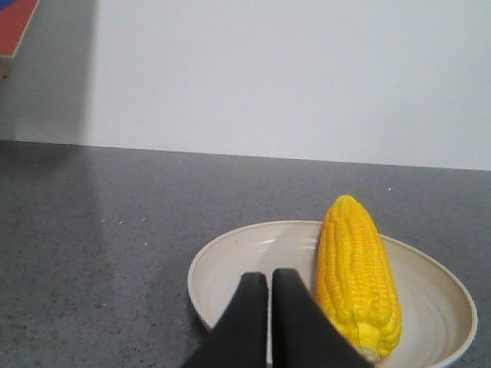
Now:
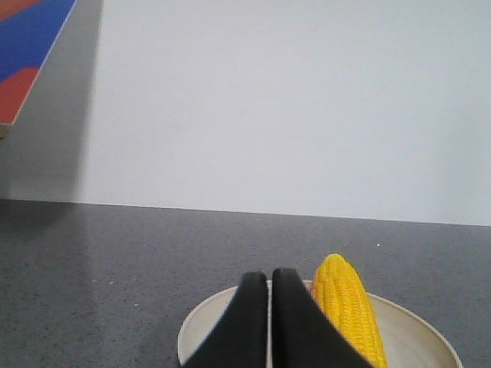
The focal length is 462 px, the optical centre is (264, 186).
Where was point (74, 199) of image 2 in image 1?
[81, 141]
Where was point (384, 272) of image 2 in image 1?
[396, 215]
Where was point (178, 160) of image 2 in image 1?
[185, 102]
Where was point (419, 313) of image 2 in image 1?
[431, 255]
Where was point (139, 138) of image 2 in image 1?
[145, 79]
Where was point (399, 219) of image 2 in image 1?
[411, 164]
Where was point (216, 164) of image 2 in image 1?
[224, 106]
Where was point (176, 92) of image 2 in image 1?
[182, 29]
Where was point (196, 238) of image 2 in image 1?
[205, 181]
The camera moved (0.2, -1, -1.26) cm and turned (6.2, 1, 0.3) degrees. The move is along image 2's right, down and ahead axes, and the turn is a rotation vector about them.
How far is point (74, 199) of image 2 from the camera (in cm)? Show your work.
In image 1: (81, 141)
Lens distortion: small
Corrected for the turn = (81, 141) rotated by (-6.2, -1, -0.3) degrees = (72, 192)
Shift in y = 192 - 199 = -7 px, too small to triangulate
Depth: about 70.8 cm
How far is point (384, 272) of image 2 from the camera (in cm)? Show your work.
In image 1: (396, 215)
Lens distortion: small
Corrected for the turn = (396, 215) rotated by (-6.2, -1, -0.3) degrees = (389, 265)
Shift in y = 265 - 272 = -7 px, too small to triangulate
Depth: about 54.6 cm
